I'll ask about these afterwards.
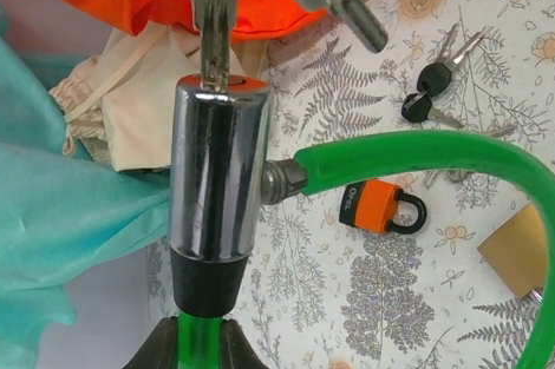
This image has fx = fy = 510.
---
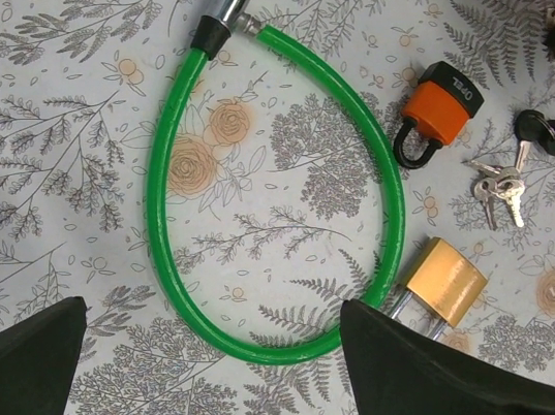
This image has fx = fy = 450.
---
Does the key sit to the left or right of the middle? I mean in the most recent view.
right

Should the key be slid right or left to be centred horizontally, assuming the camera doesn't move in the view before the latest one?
left

